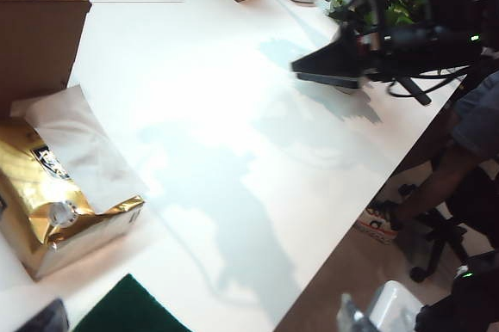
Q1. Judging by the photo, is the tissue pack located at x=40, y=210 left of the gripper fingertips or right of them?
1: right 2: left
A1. 2

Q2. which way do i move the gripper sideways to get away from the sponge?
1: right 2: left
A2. 1

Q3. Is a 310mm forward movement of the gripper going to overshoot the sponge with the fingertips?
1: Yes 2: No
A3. 1

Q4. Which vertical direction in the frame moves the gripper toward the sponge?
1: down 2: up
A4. 1

